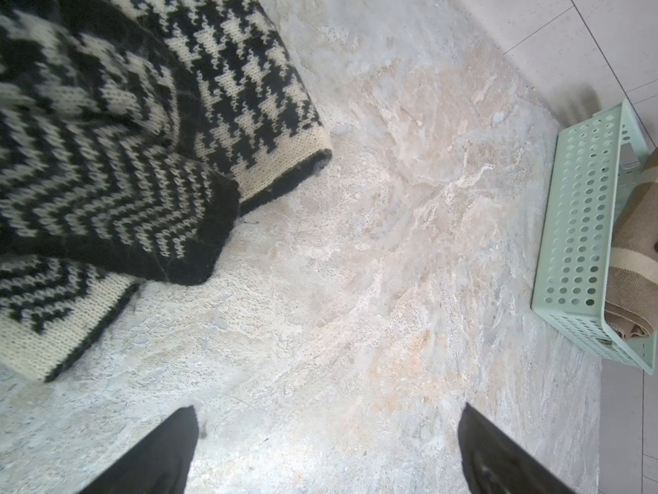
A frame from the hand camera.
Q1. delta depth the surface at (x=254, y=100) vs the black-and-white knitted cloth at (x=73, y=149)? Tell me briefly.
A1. About 0.074 m further away.

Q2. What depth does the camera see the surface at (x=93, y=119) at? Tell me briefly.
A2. About 0.119 m from the camera.

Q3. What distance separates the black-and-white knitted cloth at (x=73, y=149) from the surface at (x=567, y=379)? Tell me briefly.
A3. Close to 0.658 m.

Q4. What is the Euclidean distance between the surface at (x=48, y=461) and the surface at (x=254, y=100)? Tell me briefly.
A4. Close to 0.218 m.

